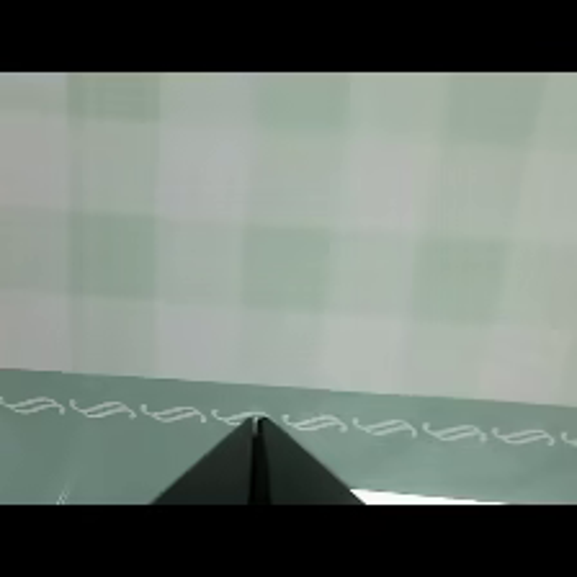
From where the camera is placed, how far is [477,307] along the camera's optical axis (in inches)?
11.26

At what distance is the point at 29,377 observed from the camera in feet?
0.985

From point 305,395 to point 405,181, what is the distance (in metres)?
0.115

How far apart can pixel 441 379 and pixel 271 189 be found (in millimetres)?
129

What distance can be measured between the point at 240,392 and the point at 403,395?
0.272 ft

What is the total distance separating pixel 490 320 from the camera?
0.288 meters

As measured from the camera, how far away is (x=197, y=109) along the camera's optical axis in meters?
0.259

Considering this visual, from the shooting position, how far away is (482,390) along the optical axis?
30.0 centimetres

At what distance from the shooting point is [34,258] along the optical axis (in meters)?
0.280

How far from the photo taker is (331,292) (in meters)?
0.285

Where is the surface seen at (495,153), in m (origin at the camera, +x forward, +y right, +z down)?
(0.263, 0.109, -0.074)

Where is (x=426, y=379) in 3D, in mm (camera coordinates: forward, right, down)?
(299, 89, 30)

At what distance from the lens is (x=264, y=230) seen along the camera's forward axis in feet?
0.905

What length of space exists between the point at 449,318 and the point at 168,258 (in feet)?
0.456

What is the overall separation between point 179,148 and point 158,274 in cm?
5.9

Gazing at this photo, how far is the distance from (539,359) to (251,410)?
146 mm

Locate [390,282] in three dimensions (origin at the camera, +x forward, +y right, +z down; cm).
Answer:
(28.3, 6.7, -1.8)

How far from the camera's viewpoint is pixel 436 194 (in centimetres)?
26.8
